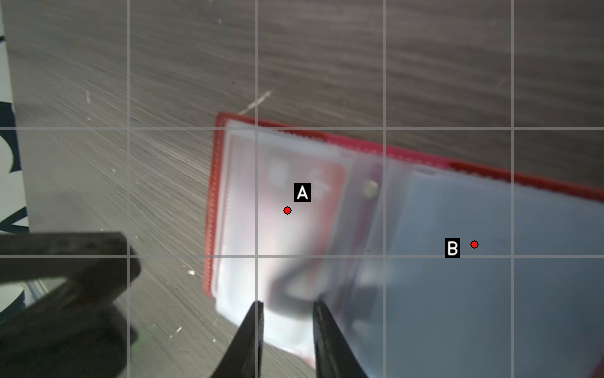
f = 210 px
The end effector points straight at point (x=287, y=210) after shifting 0.001 m to the left and 0.035 m up.
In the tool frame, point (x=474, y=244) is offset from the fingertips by 0.060 m to the right, 0.042 m up and 0.009 m back.
